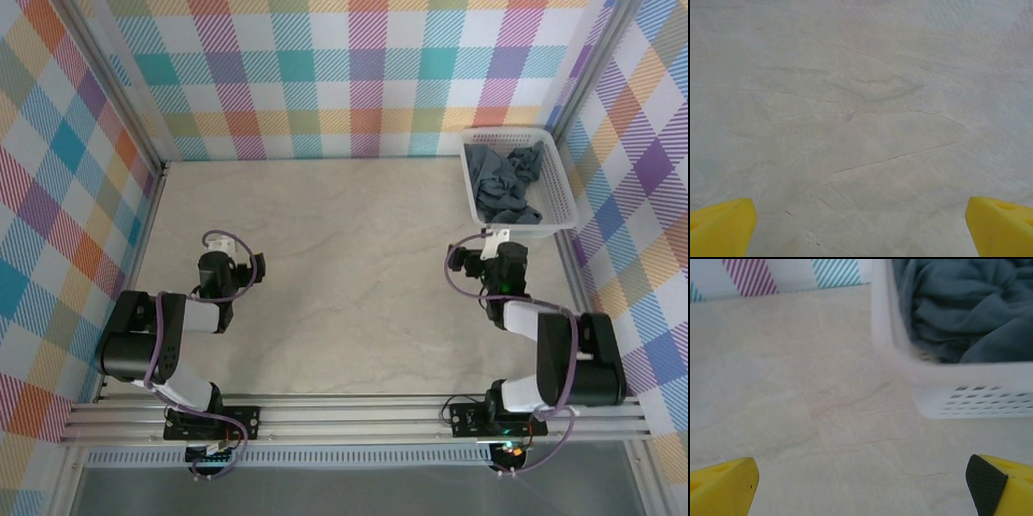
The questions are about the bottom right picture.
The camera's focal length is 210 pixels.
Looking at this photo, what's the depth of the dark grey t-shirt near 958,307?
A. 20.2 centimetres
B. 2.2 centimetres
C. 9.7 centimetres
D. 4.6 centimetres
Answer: A
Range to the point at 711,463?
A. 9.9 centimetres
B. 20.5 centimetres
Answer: B
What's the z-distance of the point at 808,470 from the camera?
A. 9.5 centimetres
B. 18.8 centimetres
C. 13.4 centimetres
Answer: B
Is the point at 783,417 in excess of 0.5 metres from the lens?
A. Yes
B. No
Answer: B
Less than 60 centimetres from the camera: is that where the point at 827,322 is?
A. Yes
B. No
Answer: A
